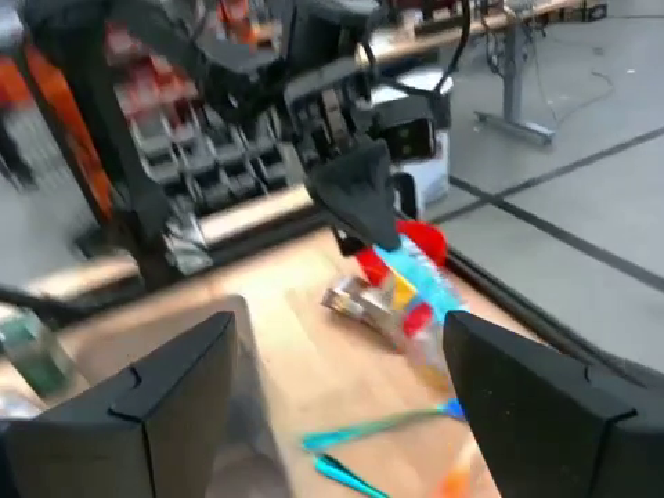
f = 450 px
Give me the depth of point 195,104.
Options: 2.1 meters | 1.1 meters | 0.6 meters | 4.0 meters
2.1 meters
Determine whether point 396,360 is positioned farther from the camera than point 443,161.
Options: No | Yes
No
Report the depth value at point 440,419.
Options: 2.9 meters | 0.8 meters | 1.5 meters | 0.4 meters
0.4 meters
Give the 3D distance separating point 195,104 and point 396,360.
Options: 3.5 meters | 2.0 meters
2.0 meters
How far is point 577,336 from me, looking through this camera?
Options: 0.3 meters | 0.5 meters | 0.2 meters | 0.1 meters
0.5 meters
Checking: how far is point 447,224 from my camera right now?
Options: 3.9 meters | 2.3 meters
2.3 meters
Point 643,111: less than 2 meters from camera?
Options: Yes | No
No
